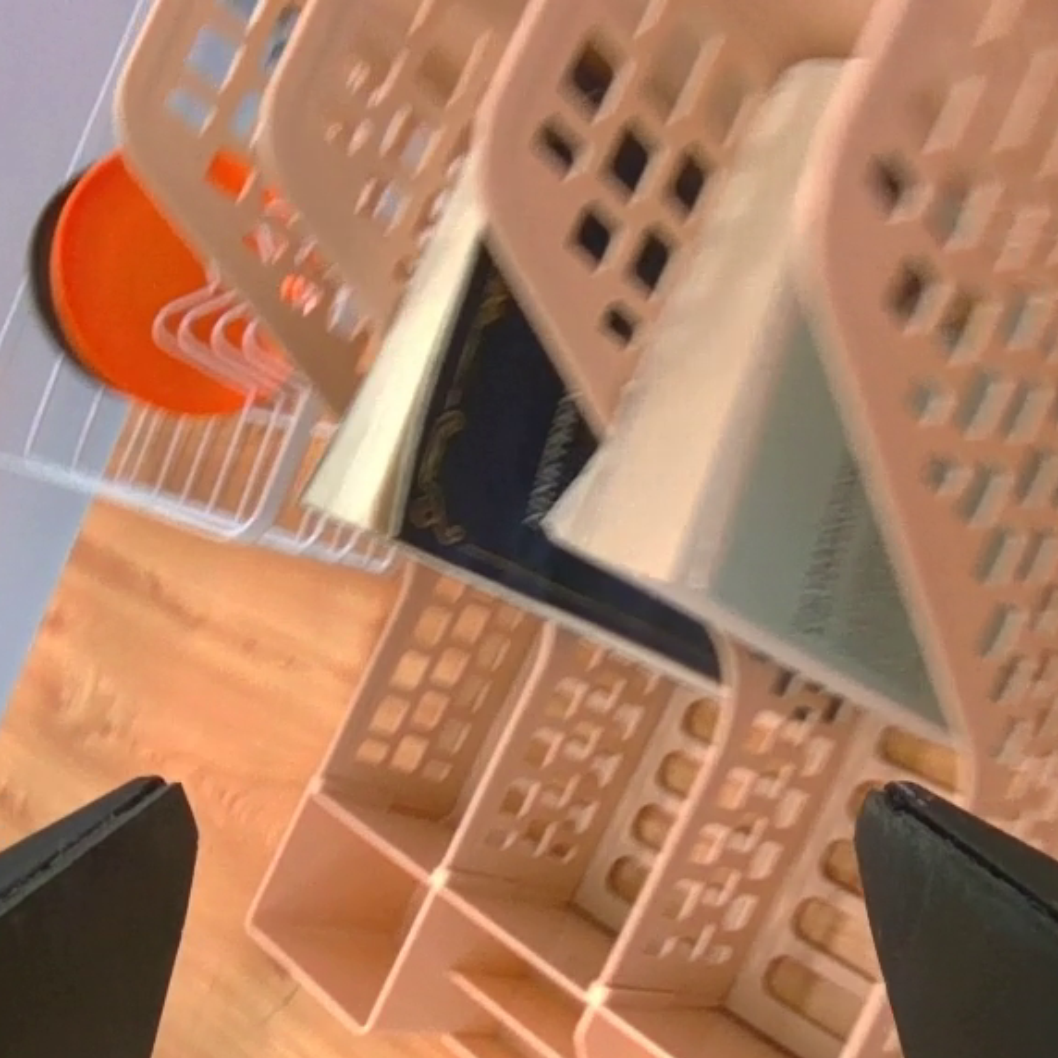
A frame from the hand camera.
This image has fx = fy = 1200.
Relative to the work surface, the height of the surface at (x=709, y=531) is 19.9 centimetres.
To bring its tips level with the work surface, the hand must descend 30.2 centimetres.
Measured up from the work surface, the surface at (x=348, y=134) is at 24.9 centimetres.
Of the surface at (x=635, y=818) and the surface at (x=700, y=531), the surface at (x=700, y=531) is higher.
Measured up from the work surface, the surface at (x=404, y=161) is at 23.1 centimetres.
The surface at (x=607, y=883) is 0.0 centimetres above the work surface.
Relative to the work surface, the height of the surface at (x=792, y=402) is 18.6 centimetres.
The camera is 42.0 centimetres above the work surface.
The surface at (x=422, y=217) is 21.7 centimetres above the work surface.
